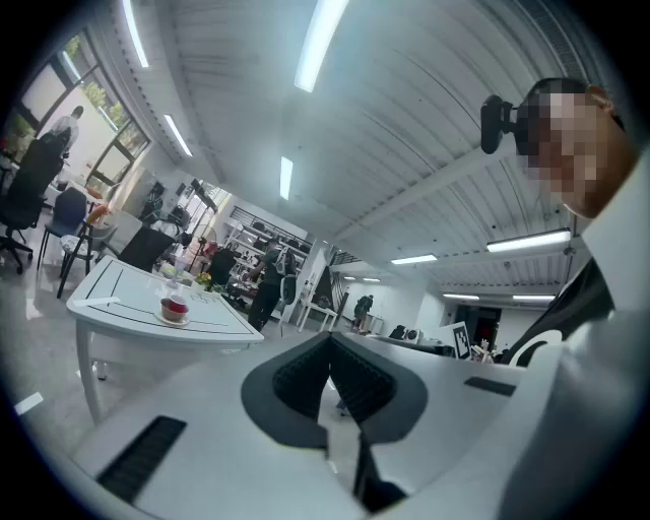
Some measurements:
The point at (238, 211) and the point at (382, 155): which one is nearer to the camera?
A. the point at (238, 211)
B. the point at (382, 155)
B. the point at (382, 155)
The point at (346, 190) to the point at (361, 249), how far?
A. 508 cm
B. 171 cm
C. 353 cm
D. 246 cm
D. 246 cm
Work out which of the point at (381, 314) and the point at (346, 190) is closer to the camera.
A. the point at (381, 314)
B. the point at (346, 190)
B. the point at (346, 190)
Tell me whether the point at (361, 249) is closer to the camera than the point at (280, 329).
A. No
B. Yes
A. No
